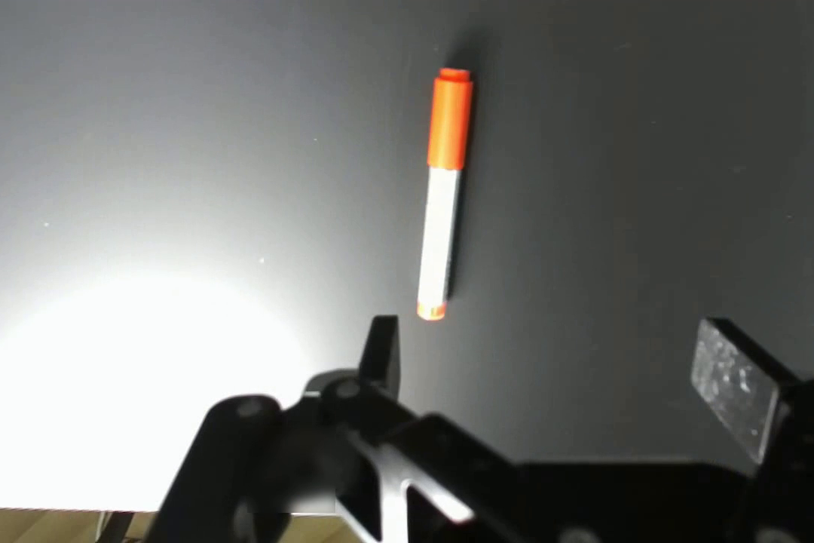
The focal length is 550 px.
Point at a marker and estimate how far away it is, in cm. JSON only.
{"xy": [453, 81], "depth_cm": 27.0}
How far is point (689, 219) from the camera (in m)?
0.333
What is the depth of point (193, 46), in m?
0.267
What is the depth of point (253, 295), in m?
0.324
